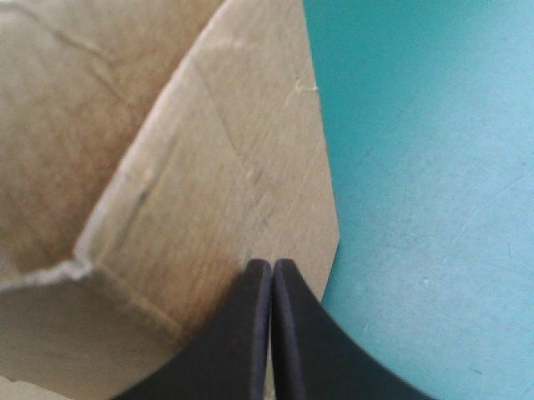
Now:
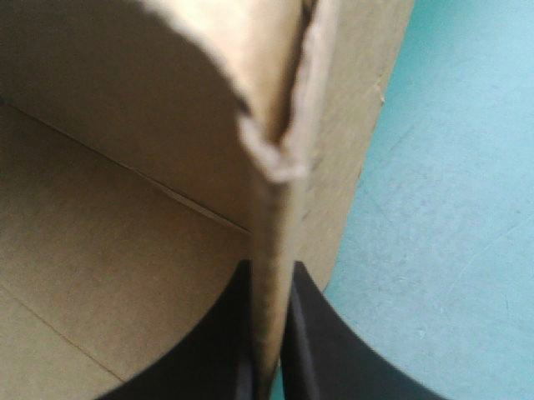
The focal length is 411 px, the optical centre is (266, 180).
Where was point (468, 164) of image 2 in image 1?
[475, 121]
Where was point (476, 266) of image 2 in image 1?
[479, 218]
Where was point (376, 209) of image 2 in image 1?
[384, 173]
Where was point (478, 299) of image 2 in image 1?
[481, 249]
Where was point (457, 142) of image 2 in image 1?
[464, 101]
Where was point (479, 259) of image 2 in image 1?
[483, 212]
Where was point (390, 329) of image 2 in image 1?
[396, 280]
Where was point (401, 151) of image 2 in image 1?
[408, 115]
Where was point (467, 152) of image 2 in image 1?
[474, 109]
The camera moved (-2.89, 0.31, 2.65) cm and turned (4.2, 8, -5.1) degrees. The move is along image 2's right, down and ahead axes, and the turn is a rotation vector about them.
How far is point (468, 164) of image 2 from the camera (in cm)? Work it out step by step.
Match in image 1: (475, 121)
Lens distortion: small
With the camera's turn undone = (475, 121) rotated by (-4.2, -8, 5.1) degrees = (409, 169)
Shift in x = 409 − 468 = -59 px
Pixels from centre = 409 − 266 = 143 px
Depth = (focal length × move right − pixels from centre × move ahead) / shift = (411 × (-2.89) − 143 × 2.65) / (-59) = (-1187.79 − 378.95) / (-59) = -1566.74 / (-59) = 26.6 cm
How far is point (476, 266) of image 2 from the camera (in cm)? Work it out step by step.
Match in image 1: (479, 218)
Lens distortion: small
With the camera's turn undone = (479, 218) rotated by (-4.2, -8, 5.1) degrees = (407, 261)
Shift in x = 407 − 476 = -69 px
Pixels from centre = 407 − 266 = 141 px
Depth = (focal length × move right − pixels from centre × move ahead) / shift = (411 × (-2.89) − 141 × 2.65) / (-69) = (-1187.79 − 373.65) / (-69) = -1561.44 / (-69) = 22.6 cm
